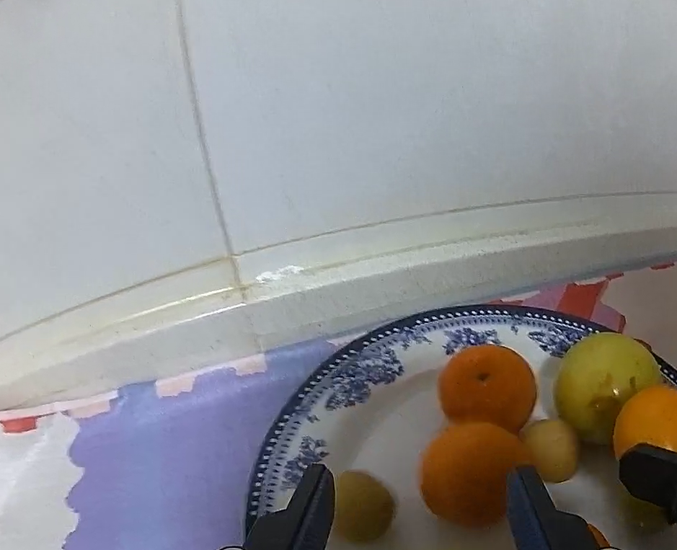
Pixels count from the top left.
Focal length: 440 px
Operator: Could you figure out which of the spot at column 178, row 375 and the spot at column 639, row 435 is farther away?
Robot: the spot at column 178, row 375
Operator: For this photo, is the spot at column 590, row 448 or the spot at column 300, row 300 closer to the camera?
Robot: the spot at column 590, row 448
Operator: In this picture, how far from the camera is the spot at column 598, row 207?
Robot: 9.4 in
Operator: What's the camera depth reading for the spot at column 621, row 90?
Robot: 7.7 in
